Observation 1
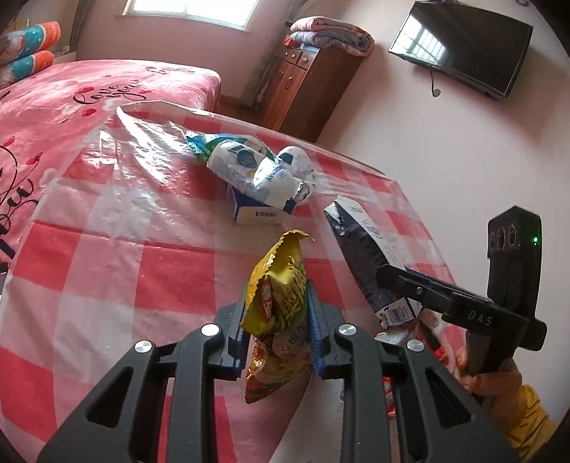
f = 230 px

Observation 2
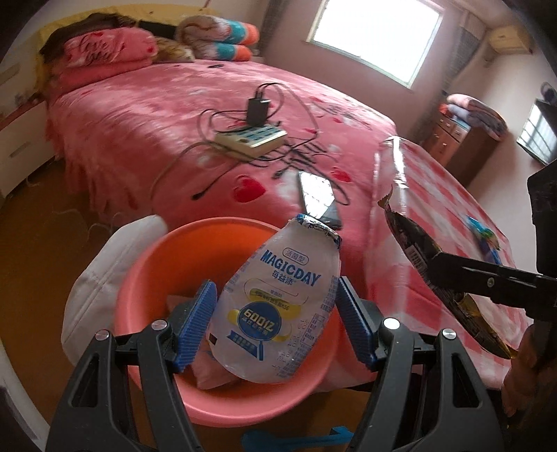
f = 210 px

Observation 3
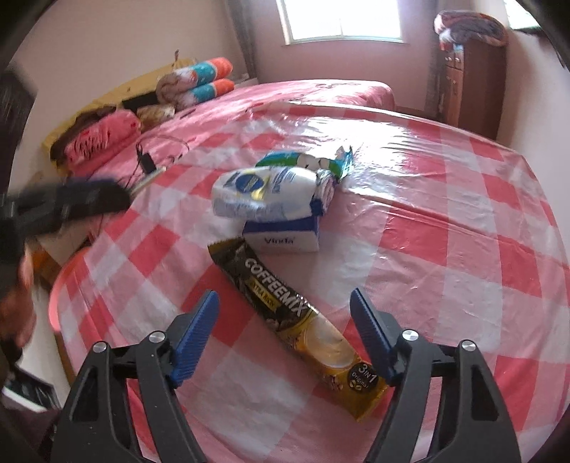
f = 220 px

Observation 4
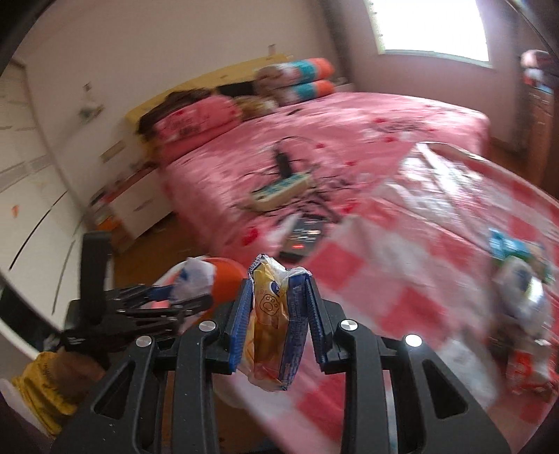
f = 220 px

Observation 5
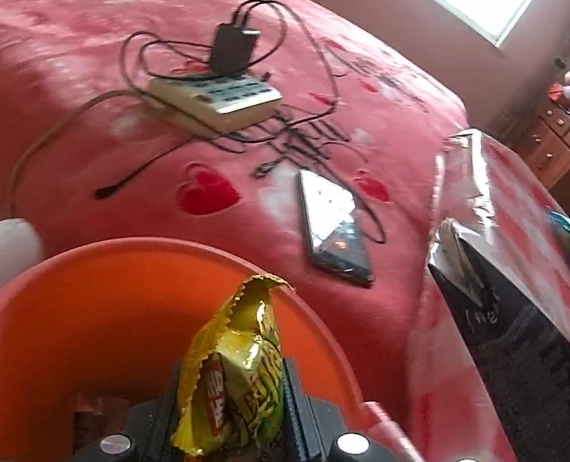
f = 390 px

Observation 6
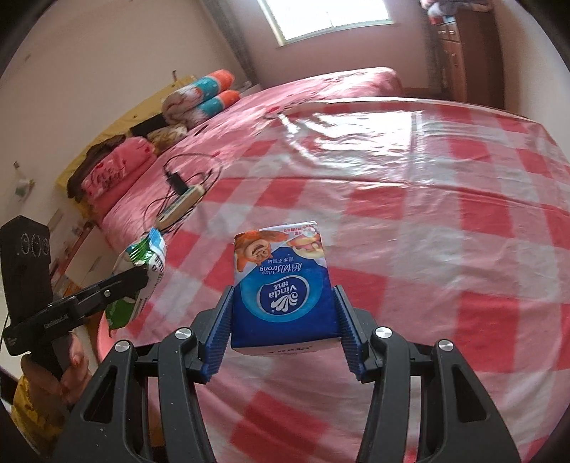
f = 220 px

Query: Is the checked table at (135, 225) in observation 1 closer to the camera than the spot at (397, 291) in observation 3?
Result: no
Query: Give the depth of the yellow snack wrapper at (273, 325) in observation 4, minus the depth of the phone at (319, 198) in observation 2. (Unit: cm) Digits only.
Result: -25.2
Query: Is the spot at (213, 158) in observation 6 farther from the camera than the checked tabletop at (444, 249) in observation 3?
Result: yes
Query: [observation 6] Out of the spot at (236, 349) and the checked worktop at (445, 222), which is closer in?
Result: spot at (236, 349)
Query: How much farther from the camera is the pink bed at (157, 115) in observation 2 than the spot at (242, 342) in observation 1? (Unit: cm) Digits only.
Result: 36.9
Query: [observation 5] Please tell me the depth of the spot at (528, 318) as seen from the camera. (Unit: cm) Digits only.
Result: 9.9
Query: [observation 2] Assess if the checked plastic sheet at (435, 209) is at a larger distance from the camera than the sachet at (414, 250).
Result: yes
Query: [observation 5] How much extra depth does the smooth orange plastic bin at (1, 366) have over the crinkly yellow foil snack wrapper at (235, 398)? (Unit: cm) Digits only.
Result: 5.4
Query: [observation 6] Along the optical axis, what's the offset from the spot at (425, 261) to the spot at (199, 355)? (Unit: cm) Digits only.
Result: -7.4
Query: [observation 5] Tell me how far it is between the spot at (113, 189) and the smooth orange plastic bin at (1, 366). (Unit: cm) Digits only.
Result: 18.6
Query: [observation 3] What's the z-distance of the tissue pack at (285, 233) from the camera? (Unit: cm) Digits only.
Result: 15.0
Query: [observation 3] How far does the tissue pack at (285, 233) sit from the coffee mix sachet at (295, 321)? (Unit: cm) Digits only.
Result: 5.9
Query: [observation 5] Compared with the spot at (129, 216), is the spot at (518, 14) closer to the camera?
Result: no
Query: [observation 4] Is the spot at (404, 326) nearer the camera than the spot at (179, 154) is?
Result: yes
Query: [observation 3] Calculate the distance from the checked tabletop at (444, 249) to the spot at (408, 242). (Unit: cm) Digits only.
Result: 3.3
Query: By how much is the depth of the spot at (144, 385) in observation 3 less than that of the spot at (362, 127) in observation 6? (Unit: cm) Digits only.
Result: 25.5
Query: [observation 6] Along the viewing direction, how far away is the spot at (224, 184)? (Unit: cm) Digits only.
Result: 33.4
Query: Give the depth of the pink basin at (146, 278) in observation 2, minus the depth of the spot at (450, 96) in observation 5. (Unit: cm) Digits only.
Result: -127.5
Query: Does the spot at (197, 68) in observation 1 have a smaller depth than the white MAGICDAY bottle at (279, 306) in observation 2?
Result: no
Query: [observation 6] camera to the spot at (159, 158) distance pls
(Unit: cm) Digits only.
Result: 139.6
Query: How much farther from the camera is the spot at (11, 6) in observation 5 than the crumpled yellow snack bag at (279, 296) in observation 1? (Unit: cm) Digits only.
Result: 35.9
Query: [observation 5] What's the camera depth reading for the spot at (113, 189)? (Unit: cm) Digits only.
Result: 29.5
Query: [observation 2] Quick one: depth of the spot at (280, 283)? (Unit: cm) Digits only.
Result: 10.2
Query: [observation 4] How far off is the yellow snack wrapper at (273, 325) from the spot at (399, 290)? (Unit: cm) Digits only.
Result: 16.1
